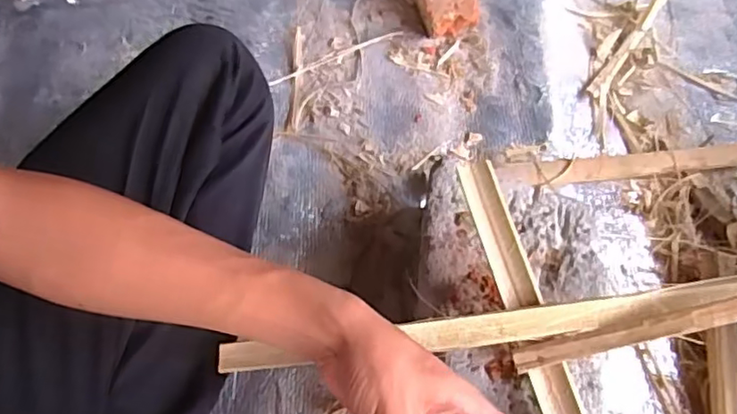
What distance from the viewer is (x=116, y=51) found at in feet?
2.310

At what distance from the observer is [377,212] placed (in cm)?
61.2

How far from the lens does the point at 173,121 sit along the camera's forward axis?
0.453m

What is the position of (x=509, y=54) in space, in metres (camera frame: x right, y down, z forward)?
(0.167, -0.181, 0.718)

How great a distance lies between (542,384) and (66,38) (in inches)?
25.25

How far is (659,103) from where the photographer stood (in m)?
0.718

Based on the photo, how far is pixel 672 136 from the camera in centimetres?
69.5

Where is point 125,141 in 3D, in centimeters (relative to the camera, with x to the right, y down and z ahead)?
(-18.8, -5.1, 45.8)

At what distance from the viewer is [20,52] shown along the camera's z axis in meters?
0.700

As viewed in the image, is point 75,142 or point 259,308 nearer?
point 259,308

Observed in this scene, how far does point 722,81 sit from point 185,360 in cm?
68.7

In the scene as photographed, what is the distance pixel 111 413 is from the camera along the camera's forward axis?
39.3 cm

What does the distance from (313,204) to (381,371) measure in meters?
0.277

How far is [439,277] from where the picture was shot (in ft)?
1.607

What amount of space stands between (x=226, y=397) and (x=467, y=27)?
19.55 inches

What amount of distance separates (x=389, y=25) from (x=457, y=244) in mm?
352

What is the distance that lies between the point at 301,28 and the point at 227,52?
0.276m

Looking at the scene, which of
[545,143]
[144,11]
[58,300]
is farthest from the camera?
[144,11]

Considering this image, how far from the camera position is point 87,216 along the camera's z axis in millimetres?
369

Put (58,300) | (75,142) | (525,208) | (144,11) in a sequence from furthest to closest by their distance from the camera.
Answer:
(144,11)
(525,208)
(75,142)
(58,300)

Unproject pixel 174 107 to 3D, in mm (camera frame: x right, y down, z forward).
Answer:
(-149, -76, 456)

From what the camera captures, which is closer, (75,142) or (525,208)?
(75,142)

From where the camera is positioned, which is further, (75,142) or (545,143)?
(545,143)
